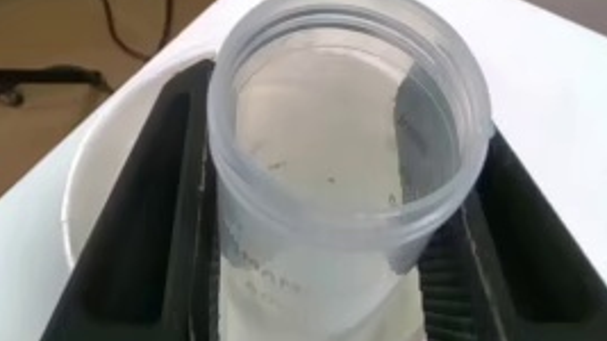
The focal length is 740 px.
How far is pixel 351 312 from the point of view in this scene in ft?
0.362

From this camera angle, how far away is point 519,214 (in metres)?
0.096

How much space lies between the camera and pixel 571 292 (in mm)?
87

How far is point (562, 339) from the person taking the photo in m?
0.080

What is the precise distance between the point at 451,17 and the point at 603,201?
0.090m

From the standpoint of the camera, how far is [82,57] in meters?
1.257

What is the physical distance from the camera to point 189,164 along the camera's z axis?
0.322ft

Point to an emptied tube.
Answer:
(348, 155)

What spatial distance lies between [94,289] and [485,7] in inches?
9.47

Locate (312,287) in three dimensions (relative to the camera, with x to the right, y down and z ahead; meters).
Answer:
(0.001, 0.016, 0.103)

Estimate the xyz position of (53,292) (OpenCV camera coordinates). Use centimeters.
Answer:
(-7.7, 3.7, 22.2)

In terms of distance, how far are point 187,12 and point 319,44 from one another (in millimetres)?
1257

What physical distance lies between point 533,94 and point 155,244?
205 millimetres

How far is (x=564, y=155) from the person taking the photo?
25.1 centimetres

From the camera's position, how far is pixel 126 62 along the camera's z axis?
49.26 inches
